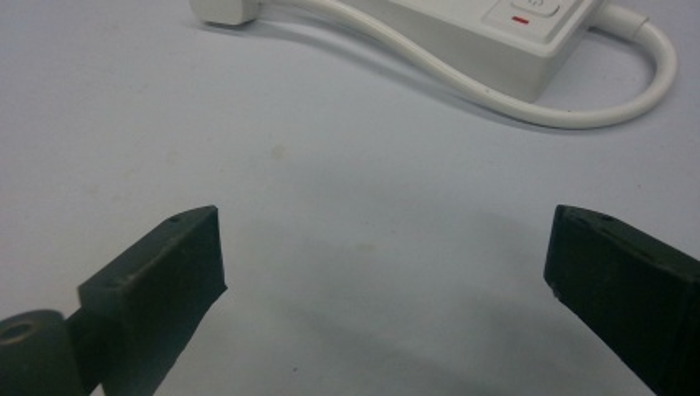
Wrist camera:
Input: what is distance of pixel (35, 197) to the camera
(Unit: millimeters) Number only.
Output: 151
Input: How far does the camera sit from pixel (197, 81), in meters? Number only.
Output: 0.183
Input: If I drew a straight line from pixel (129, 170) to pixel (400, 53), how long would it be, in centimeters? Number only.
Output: 13.8
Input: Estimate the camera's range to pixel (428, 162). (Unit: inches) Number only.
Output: 5.7
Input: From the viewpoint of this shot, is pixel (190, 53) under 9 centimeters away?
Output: No.
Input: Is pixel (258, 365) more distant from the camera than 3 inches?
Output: Yes.
